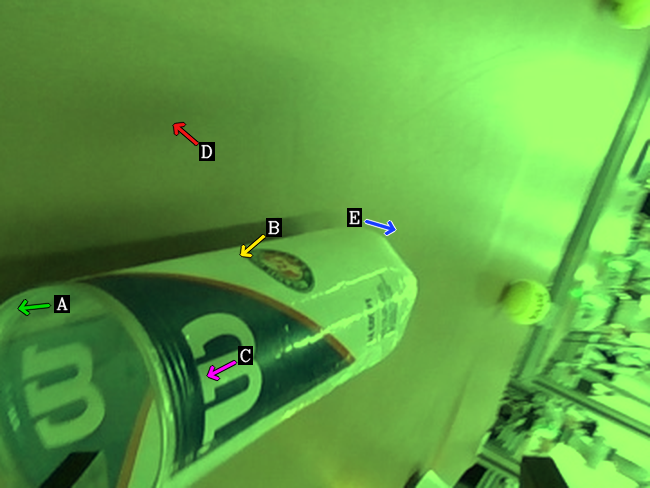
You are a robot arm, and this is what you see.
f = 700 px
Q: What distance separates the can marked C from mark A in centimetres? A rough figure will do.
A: 6 centimeters.
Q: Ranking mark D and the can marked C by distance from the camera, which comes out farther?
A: Mark D.
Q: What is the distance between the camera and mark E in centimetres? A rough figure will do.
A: 52 centimeters.
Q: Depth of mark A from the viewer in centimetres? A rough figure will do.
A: 20 centimeters.
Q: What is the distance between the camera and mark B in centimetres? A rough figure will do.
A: 27 centimeters.
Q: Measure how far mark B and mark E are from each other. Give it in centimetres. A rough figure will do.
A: 26 centimeters.
